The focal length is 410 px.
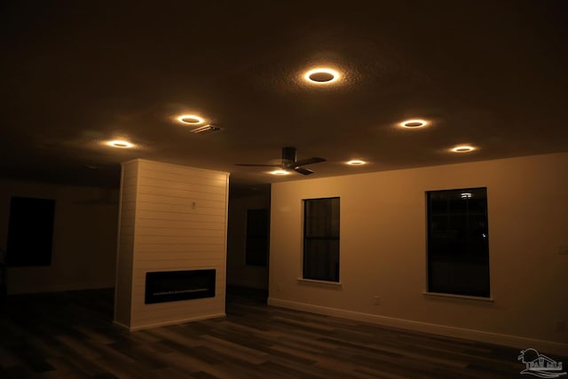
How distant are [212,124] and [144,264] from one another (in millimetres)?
3026

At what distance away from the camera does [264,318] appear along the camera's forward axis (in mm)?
7016

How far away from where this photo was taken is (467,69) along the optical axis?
8.88 ft

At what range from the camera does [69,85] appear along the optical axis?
3.13 meters

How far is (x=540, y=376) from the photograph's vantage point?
4.27 meters

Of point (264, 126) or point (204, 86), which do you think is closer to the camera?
point (204, 86)

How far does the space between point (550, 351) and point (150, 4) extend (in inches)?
230

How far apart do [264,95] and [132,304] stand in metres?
4.19

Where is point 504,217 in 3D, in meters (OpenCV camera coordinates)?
(3.05, 0.39, 5.63)

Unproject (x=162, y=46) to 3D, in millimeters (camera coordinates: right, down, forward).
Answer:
(-731, -862, 2455)

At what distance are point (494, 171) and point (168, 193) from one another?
491cm

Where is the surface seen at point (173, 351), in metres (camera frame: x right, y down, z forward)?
(-1.32, 1.95, 4.88)

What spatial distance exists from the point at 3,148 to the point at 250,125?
385 cm

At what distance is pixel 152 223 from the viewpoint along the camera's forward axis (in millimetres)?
6281

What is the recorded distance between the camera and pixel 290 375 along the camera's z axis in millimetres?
4090

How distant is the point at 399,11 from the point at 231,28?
89 centimetres

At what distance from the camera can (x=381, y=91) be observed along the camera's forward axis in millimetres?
3148

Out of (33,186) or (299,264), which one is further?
(33,186)

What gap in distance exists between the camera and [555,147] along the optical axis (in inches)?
194

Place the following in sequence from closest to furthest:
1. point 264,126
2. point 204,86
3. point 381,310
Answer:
point 204,86 < point 264,126 < point 381,310

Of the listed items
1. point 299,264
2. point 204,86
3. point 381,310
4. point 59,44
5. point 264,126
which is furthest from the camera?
point 299,264

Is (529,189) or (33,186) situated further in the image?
(33,186)

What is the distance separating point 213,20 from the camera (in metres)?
2.15
